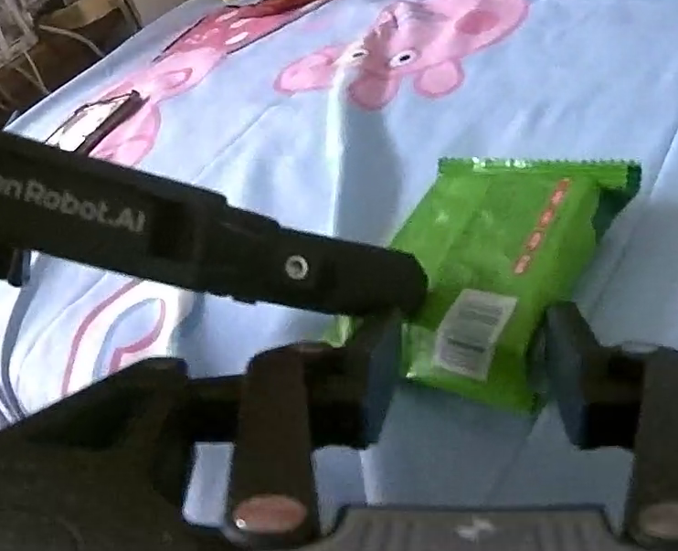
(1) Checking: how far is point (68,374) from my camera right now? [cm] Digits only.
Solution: 25.6
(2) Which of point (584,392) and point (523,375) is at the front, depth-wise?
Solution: point (584,392)
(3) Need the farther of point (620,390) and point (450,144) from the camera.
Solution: point (450,144)
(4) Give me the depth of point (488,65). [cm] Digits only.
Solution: 31.6
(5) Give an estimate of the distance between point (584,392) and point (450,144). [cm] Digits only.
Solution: 18.9
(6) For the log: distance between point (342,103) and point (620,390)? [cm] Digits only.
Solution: 25.2
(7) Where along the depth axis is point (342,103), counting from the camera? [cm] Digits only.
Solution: 32.0
